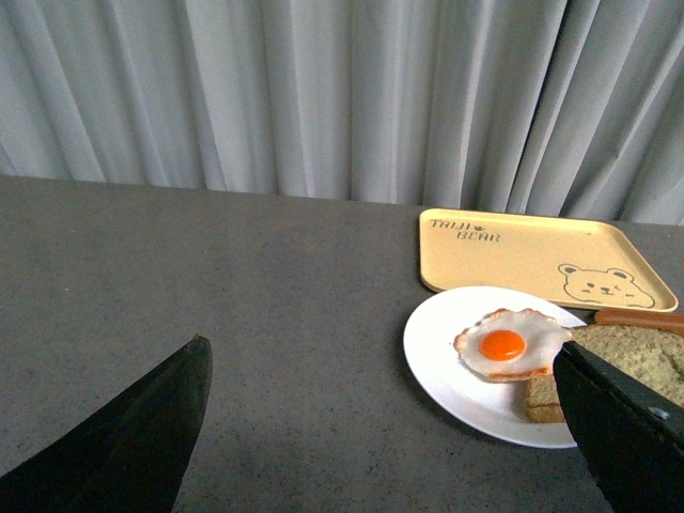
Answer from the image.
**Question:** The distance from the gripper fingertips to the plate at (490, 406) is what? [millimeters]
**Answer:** Around 319 mm to the plate at (490, 406).

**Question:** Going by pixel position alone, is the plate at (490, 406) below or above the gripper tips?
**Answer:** In the camera image, the plate at (490, 406) is below the gripper tips.

